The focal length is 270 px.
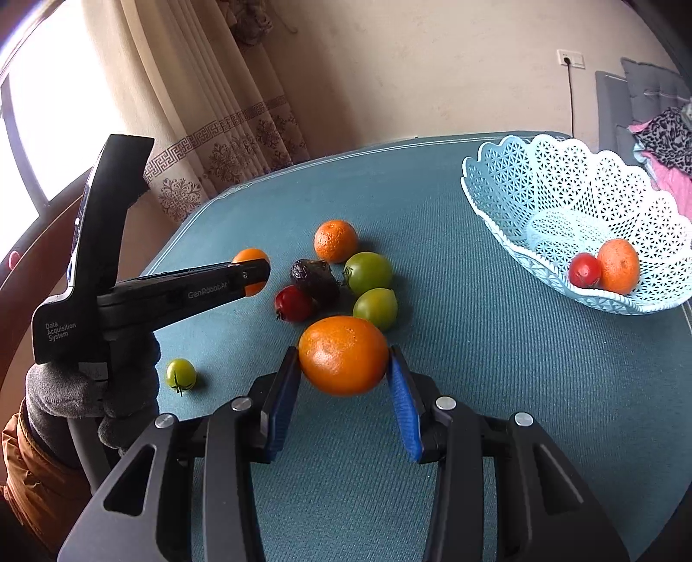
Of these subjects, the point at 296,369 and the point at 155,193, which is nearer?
the point at 296,369

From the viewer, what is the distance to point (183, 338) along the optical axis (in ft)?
0.804

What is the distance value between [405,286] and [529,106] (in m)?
1.430

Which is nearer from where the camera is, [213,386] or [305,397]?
[305,397]

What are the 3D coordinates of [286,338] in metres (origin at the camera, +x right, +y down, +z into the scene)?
(-0.044, 0.041, 0.202)

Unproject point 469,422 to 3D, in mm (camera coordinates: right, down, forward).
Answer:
(37, 40, 65)

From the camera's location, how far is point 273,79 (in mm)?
1013

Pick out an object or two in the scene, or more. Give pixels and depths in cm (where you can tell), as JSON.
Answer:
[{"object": "orange-coloured fruit", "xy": [617, 266]}, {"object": "dimpled mandarin", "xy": [335, 240], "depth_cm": 22.4}, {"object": "small green tomato", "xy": [181, 374], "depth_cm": 18.5}, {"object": "dark wrinkled fruit", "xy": [314, 280], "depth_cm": 19.0}, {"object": "red tomato", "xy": [294, 303], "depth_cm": 19.6}, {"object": "pale blue lattice basket", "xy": [497, 199], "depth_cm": 19.1}]

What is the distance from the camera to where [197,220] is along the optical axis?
474mm

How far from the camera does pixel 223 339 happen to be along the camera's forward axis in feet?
0.734

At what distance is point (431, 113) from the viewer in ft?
3.514

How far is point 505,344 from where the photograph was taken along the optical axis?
0.455 feet

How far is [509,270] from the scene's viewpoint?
0.173 m

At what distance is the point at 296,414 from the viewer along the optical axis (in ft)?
0.509

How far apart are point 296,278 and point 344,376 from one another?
108 millimetres

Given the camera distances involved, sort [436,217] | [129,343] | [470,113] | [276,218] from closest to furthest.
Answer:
1. [129,343]
2. [436,217]
3. [276,218]
4. [470,113]

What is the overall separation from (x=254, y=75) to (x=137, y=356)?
55.56 inches

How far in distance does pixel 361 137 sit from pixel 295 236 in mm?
1219
